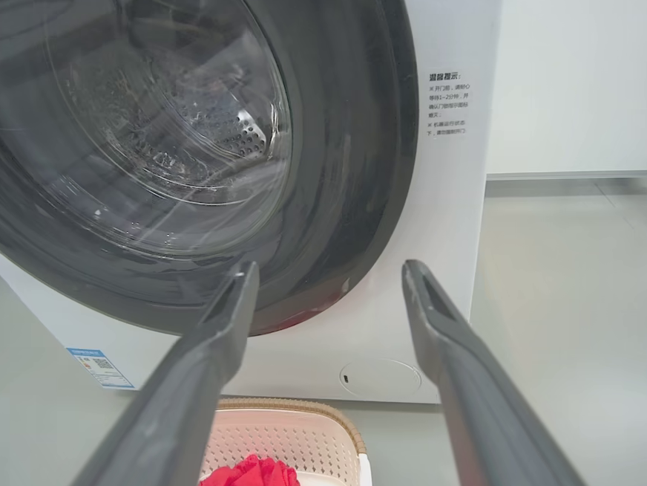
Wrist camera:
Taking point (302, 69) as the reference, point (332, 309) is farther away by 14.7cm.
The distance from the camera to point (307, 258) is 36.3cm.
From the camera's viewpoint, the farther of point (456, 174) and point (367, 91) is point (456, 174).
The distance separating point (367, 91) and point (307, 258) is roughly 16.2cm.
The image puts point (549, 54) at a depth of 80.0cm.
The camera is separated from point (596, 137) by 87.0cm.
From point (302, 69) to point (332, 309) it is 25.9cm.
